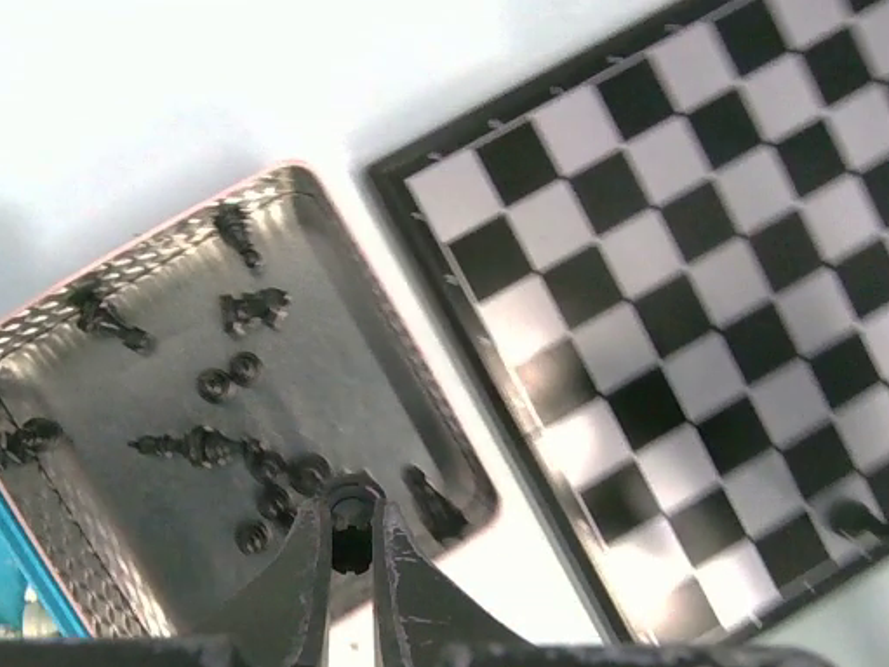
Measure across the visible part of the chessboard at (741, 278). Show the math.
Real span ≈ 27.7 cm
Opposite edges: (615, 39), (886, 553)
Span in pixels = √((886 - 615)² + (553 - 39)²) = 581 px
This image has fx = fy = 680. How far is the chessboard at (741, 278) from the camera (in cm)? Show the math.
Distance from the camera = focal length · real span / span in pixels = 680 · 27.7 / 581 = 32.4 cm
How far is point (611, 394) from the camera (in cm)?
31.4
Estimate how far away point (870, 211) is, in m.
0.32
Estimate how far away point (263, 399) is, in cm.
31.4
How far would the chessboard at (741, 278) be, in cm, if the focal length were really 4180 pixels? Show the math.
Distance from the camera = focal length · real span / span in pixels = 4180 · 27.7 / 581 = 199.3 cm
